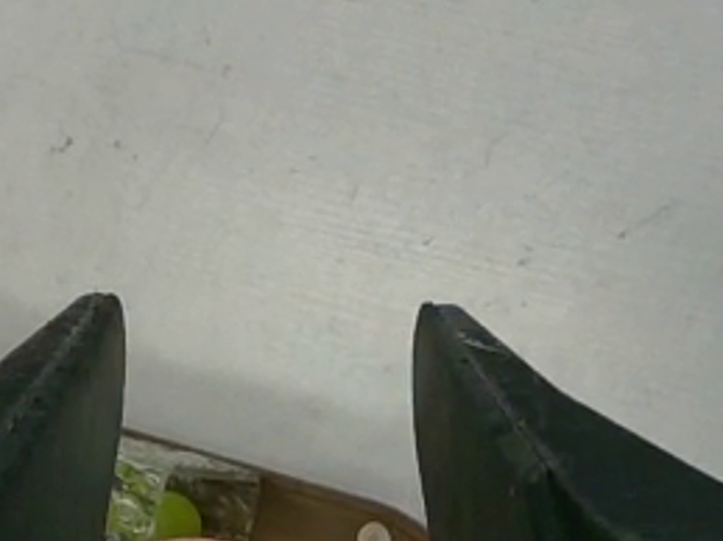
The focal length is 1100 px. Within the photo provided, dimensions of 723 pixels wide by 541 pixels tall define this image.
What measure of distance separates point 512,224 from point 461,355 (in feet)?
0.975

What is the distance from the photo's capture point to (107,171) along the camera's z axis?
0.463 m

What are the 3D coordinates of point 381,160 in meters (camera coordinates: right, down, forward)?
(0.007, -0.044, 0.432)

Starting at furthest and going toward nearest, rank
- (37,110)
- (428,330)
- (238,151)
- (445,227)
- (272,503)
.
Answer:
(37,110) > (238,151) > (445,227) > (272,503) > (428,330)

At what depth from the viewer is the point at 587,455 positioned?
0.307 feet

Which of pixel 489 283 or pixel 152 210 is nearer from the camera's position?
pixel 489 283

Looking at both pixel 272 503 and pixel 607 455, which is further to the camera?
pixel 272 503

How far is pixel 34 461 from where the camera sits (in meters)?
0.096

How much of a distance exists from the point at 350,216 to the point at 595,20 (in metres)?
0.120

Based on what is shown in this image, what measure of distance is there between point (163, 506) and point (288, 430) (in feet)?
0.347

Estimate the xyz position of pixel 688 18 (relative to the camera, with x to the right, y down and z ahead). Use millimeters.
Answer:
(121, -94, 411)

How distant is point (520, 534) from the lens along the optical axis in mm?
87

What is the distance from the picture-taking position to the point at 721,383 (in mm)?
384

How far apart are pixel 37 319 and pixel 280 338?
109 millimetres

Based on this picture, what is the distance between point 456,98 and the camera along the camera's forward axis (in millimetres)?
429

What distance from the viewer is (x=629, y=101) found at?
0.411m

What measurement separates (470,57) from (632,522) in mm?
368

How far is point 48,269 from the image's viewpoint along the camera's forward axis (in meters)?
0.461

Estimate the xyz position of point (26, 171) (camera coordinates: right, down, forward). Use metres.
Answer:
(-0.148, -0.044, 0.474)

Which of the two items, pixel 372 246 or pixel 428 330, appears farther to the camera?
pixel 372 246

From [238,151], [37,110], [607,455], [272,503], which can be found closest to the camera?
[607,455]

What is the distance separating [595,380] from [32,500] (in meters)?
0.319

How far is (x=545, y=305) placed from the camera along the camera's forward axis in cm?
40.5
